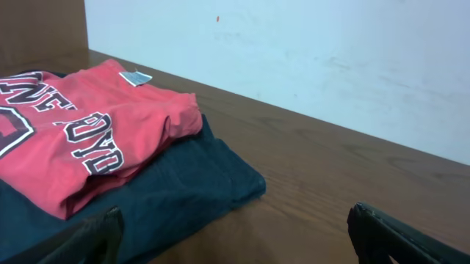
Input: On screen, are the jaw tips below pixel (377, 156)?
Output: Yes.
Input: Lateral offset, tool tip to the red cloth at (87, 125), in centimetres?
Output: Approximately 14.2 cm left.
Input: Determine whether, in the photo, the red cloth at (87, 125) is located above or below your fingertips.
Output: In the photo, the red cloth at (87, 125) is above the fingertips.
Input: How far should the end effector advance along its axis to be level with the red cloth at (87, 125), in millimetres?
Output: About 133 mm.
